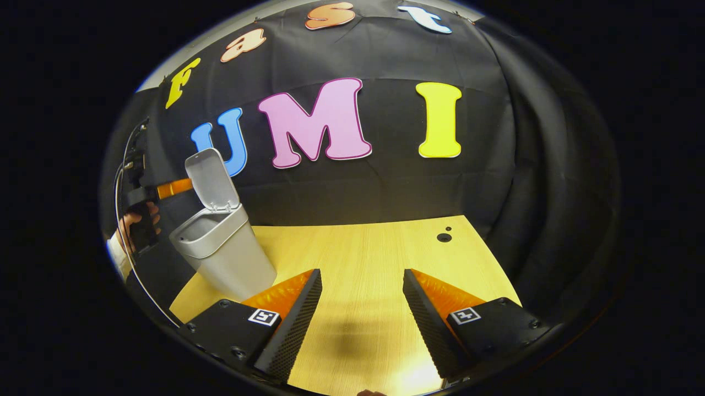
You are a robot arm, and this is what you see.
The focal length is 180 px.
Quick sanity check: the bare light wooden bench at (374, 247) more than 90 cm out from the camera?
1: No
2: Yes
1
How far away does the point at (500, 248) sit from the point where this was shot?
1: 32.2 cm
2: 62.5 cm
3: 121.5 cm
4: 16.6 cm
2
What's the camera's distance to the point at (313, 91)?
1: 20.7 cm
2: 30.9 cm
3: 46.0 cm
3
